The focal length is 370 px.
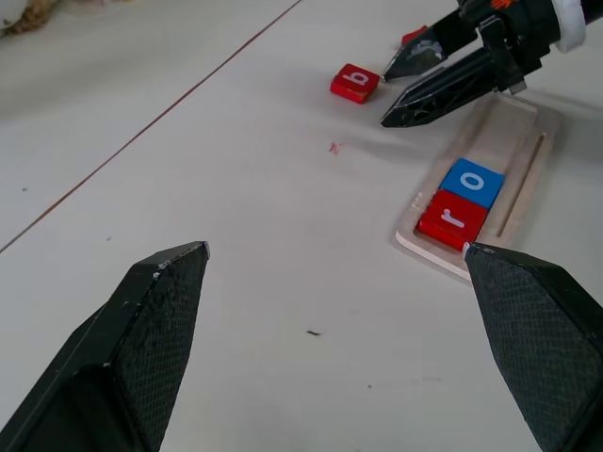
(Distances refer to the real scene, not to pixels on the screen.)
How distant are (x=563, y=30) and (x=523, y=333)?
0.205 metres

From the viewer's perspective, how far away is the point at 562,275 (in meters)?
0.073

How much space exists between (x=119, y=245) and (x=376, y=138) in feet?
0.589

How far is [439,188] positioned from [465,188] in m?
0.016

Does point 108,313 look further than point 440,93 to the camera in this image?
No

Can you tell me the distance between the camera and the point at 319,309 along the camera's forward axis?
0.615 ft

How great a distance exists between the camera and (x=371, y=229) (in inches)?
8.65

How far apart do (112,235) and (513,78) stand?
252mm

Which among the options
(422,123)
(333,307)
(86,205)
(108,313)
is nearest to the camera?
(108,313)

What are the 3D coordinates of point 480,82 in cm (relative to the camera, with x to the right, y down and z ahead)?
(11.1, -9.1, 23.0)

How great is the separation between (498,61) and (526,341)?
19.4 centimetres

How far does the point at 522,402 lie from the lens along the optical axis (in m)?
0.077

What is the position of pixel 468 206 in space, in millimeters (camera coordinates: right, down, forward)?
(100, -13, 223)

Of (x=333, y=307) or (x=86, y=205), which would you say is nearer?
(x=333, y=307)

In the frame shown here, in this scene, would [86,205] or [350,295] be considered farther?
[86,205]

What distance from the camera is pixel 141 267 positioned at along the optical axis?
0.246 ft

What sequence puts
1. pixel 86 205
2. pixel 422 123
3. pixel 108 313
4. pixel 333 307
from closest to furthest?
pixel 108 313, pixel 333 307, pixel 86 205, pixel 422 123

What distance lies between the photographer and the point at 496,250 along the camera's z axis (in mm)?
91

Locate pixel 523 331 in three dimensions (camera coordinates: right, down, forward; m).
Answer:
(0.046, 0.022, 0.076)

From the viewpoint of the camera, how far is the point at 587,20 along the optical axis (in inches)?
7.98

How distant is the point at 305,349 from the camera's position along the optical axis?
0.571 ft

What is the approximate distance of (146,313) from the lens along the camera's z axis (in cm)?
6.6

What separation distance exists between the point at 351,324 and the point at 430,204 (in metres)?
0.090
